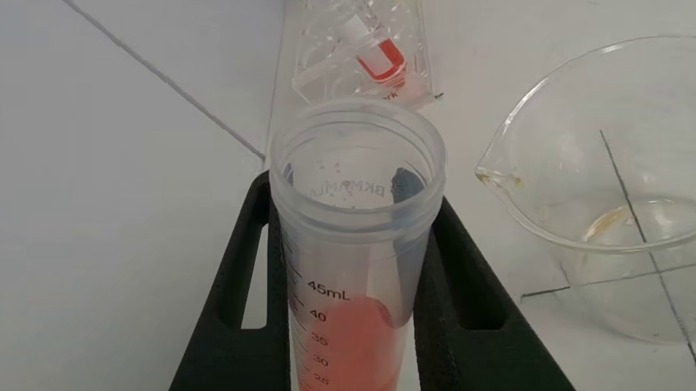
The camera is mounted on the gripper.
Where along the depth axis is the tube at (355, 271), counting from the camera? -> Measured from the camera, the tube at (355, 271) is 3.8 inches away.
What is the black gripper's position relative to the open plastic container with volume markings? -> The gripper's two fingers are on either side of the container.
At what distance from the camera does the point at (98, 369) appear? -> The camera is separated from the point at (98, 369) by 10.4 inches.
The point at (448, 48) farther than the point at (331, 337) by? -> The offset in depth of the point at (448, 48) relative to the point at (331, 337) is 11.8 inches.
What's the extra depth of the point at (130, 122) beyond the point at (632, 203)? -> Along the optical axis, the point at (130, 122) is offset behind the point at (632, 203) by 3.6 inches.
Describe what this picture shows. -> A black gripper holds an open, graduated plastic tube containing reddish-pink contents above a white surface, with a clear glass beaker to the right and a clear plastic tray with a small red-marked item behind.
